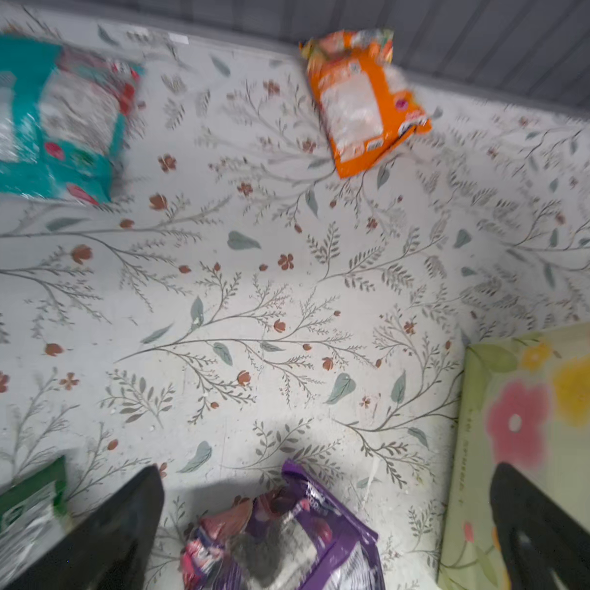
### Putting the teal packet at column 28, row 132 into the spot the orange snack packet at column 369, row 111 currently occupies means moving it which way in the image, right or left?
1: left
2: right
2: right

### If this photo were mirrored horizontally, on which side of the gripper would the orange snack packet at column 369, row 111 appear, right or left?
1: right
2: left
2: left

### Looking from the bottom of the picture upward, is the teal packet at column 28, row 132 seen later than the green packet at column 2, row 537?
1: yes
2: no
1: yes

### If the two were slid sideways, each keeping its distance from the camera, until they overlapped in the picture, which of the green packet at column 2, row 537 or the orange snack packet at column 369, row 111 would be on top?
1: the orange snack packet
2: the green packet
2: the green packet

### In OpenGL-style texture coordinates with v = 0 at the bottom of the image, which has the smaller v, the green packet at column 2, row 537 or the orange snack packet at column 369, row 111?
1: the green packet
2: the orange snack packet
1: the green packet

